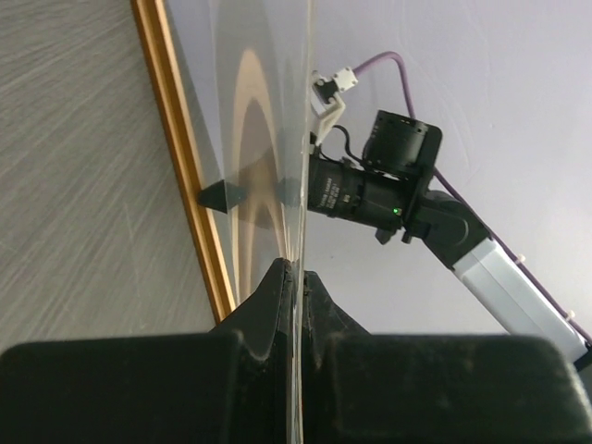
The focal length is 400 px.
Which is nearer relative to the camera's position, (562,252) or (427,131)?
(427,131)

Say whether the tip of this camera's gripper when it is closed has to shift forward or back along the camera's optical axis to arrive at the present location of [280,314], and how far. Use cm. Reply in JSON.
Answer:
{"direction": "back", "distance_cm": 5.7}

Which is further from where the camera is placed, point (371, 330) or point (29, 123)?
point (371, 330)

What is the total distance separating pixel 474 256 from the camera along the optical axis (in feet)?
1.350

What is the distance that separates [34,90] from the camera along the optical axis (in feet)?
0.710

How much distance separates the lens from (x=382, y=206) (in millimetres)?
417

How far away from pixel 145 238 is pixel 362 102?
0.350m

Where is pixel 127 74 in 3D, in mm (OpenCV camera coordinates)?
(-132, -116, 315)

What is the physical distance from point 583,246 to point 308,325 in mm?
788

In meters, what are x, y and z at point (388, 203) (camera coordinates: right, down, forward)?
(0.098, -0.020, 0.416)

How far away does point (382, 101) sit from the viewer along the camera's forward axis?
53.9cm

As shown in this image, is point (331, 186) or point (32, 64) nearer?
point (32, 64)

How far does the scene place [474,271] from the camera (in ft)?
1.367

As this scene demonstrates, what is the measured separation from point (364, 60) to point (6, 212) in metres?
0.437

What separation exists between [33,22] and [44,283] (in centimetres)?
14.1

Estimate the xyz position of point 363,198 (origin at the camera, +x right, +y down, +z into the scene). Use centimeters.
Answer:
(7.1, -2.5, 41.3)

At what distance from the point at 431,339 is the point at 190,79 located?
0.465 metres

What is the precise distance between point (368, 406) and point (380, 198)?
1.294 ft

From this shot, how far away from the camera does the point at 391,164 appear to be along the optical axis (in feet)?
1.325

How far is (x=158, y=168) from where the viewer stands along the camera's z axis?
357 mm

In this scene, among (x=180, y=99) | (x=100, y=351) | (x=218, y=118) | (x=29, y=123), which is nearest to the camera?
(x=100, y=351)

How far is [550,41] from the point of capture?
0.490 m

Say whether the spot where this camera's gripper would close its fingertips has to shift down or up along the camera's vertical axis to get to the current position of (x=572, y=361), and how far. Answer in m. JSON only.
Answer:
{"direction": "down", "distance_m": 0.136}

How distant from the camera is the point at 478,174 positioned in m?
0.606

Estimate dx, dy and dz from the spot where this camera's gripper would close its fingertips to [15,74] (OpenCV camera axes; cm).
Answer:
(-14.3, -9.3, 5.5)

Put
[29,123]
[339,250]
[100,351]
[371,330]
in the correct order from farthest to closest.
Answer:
[371,330] → [339,250] → [29,123] → [100,351]

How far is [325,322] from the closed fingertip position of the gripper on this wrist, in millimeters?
62
